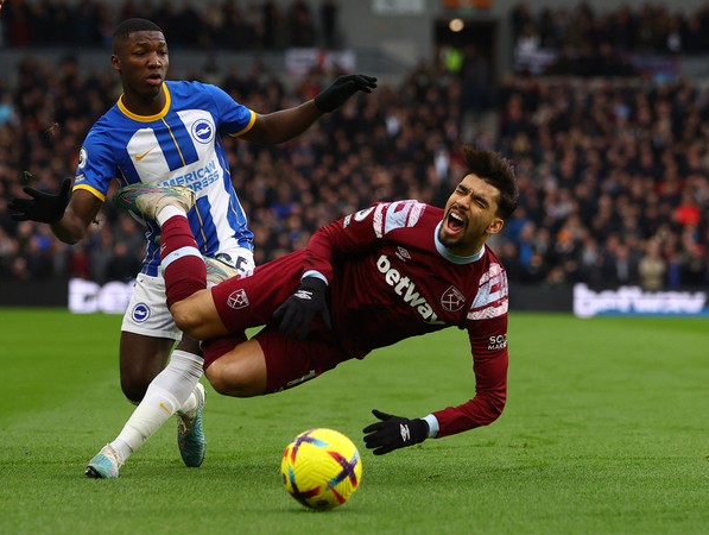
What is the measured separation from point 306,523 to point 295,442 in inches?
24.4

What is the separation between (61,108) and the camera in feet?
85.6

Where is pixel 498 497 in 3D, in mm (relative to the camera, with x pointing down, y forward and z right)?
(1154, 6137, 721)

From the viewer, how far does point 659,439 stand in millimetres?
8532

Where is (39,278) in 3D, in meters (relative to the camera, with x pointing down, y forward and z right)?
(0.22, 23.72, -6.11)

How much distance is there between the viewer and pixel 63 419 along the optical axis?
9.59m

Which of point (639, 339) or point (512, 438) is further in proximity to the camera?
point (639, 339)

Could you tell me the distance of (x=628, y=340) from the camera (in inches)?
704

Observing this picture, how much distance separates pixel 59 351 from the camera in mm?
15380

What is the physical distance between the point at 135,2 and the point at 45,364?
19181 mm

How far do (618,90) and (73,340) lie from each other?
1757 centimetres

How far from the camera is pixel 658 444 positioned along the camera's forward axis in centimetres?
829

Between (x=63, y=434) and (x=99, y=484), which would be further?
(x=63, y=434)

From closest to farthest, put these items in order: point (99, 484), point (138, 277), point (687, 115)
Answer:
point (99, 484), point (138, 277), point (687, 115)

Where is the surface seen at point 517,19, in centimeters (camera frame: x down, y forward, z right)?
(-672, 3319, 442)

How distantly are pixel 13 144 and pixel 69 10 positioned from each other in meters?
6.34

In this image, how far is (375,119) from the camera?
2720 centimetres

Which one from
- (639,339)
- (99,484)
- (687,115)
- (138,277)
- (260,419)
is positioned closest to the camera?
(99,484)

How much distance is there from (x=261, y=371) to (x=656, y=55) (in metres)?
28.0

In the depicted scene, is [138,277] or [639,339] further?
[639,339]

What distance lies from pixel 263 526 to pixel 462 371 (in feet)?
27.4

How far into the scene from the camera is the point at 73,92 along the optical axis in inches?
1040

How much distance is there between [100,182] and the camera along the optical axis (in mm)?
7117
